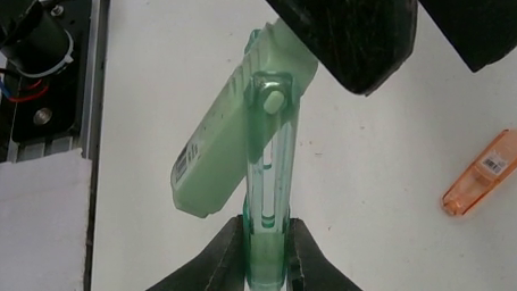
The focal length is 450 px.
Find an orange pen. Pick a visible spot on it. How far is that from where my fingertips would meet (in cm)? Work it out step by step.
Where the fingertips would meet: pixel (267, 229), depth ≈ 14.9 cm
Orange pen: pixel (509, 149), depth ≈ 34.0 cm
Ahead = object depth - fingertip depth = 34.0 - 14.9 = 19.1 cm
Right of the fingertips ≈ 17.8 cm
Down from the fingertips ≈ -4.0 cm
Distance = √(ahead² + right² + down²) = √(19.1² + 17.8² + (-4.0)²) = 26.4 cm
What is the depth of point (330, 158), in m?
0.377
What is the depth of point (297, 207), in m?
0.362
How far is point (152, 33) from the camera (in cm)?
47.9
